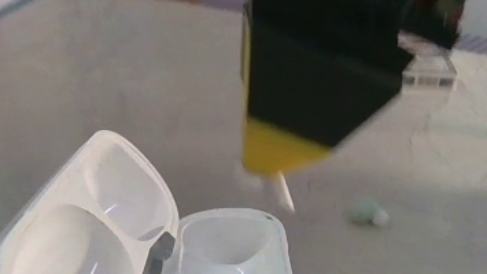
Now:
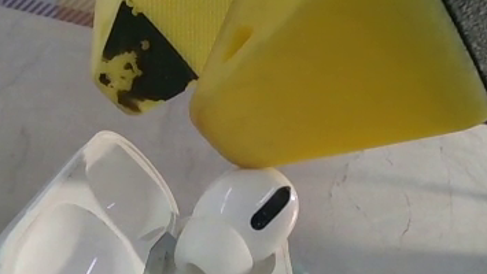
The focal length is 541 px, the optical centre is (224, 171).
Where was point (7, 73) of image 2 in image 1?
[106, 46]
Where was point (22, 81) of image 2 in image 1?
[119, 52]
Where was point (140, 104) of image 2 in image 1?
moved
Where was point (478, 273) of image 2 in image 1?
out of view
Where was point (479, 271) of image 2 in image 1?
out of view
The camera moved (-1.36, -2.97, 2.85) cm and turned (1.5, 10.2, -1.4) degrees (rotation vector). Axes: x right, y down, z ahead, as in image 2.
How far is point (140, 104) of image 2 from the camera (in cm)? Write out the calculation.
Match in image 1: it moved, so can't triangulate
Depth ≈ 12.7 cm
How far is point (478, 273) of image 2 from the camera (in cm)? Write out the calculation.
Match in image 1: out of view, so can't triangulate
Depth ≈ 40.2 cm
